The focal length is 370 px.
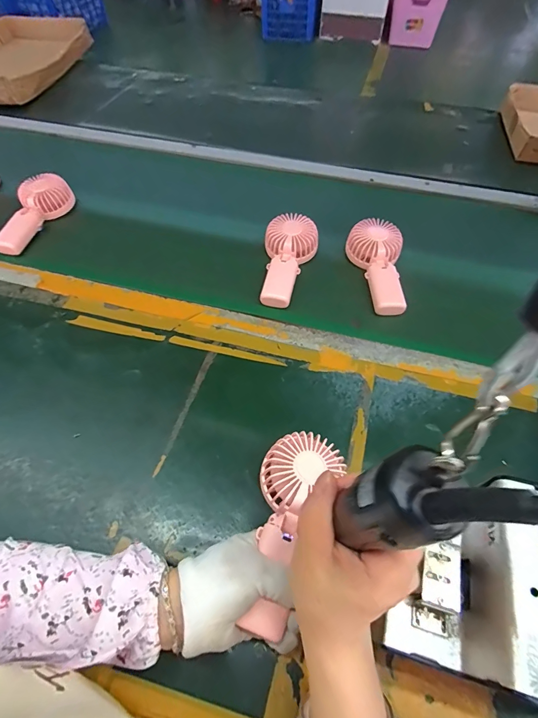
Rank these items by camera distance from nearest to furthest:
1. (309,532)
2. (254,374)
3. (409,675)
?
1. (309,532)
2. (409,675)
3. (254,374)

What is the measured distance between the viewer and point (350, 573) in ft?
0.691

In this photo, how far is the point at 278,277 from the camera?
22.38 inches

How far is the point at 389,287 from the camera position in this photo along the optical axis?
55.2 cm

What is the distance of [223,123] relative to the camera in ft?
3.105

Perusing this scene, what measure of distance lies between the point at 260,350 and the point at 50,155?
68.0 centimetres

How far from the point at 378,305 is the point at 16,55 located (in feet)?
4.470

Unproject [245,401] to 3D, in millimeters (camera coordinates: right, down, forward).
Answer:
(-30, 54, 469)

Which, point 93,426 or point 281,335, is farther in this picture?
point 281,335

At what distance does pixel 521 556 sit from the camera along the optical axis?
0.781ft

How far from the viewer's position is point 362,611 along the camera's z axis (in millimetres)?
206

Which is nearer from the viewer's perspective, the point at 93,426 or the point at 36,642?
the point at 36,642

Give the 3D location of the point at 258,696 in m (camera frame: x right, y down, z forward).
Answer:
(-0.009, 0.288, 0.312)

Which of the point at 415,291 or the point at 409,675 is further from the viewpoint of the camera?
the point at 415,291

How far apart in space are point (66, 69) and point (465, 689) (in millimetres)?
1474

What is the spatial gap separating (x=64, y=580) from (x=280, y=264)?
473 millimetres

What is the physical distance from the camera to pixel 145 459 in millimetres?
425

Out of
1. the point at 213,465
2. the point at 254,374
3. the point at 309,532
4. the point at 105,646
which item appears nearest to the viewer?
the point at 309,532

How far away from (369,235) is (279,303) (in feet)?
0.628

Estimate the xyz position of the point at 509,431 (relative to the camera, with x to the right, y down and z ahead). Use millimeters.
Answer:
(290, 88, 442)

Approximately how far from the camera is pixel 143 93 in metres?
0.971

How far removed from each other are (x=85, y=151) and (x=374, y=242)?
0.660 m

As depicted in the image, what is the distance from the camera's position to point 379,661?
0.324 meters
